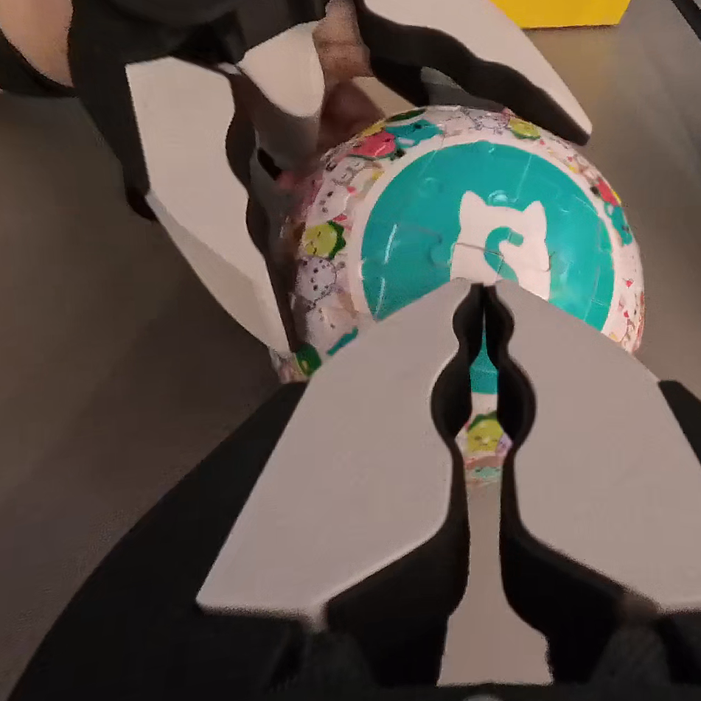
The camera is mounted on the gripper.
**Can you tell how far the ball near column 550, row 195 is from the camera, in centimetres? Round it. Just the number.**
15

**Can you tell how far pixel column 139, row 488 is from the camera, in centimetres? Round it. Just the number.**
25

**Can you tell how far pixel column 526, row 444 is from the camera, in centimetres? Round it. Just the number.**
8

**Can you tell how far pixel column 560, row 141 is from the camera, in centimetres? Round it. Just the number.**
17

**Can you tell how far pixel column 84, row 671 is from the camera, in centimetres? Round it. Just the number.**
7

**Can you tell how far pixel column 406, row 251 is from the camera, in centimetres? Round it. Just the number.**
15

